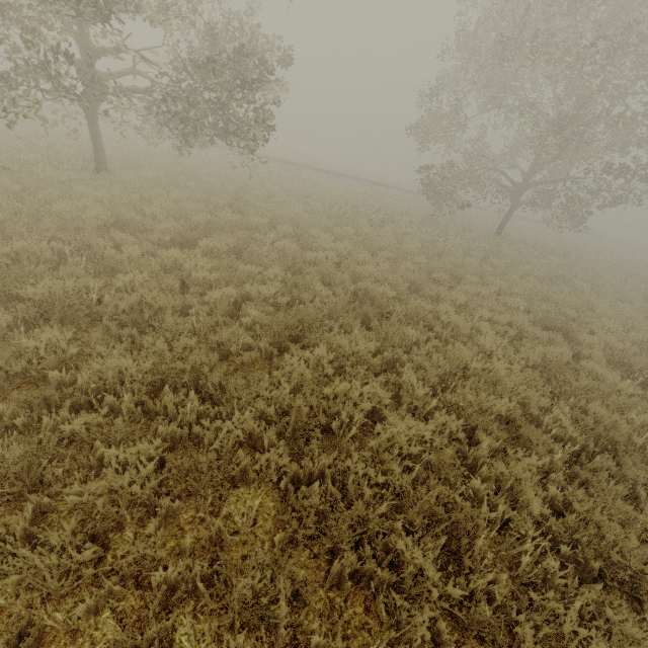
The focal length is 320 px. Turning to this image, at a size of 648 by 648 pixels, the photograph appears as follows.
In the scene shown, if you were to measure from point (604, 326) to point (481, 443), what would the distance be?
343 inches

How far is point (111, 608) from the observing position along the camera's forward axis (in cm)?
247

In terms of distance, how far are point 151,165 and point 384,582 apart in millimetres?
18806

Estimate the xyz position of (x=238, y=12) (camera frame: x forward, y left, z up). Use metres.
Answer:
(13.65, 3.60, 13.12)

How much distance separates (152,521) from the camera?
9.96 ft

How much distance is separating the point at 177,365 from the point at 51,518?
70.7 inches

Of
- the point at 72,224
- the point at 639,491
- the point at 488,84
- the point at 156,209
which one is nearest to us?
the point at 639,491

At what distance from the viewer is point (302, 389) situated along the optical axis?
4.62 m

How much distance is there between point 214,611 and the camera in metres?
2.59

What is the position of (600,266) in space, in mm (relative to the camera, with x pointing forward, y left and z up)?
(20188, -17254, 3564)

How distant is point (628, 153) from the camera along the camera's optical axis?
16719 mm

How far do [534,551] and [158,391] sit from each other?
16.1ft

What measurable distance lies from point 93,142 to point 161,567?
1516 cm

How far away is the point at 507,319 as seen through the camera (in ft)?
28.2

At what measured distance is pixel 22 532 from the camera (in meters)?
2.53

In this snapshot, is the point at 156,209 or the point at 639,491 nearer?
the point at 639,491

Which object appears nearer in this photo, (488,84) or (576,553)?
(576,553)

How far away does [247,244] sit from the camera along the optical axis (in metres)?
9.41

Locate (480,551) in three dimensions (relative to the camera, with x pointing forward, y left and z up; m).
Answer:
(3.51, -1.69, -2.46)

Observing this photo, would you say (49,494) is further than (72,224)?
No

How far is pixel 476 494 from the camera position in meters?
3.95

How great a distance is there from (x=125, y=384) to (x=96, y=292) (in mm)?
2530

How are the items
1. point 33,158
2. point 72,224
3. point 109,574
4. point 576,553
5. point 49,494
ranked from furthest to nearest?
1. point 33,158
2. point 72,224
3. point 576,553
4. point 49,494
5. point 109,574
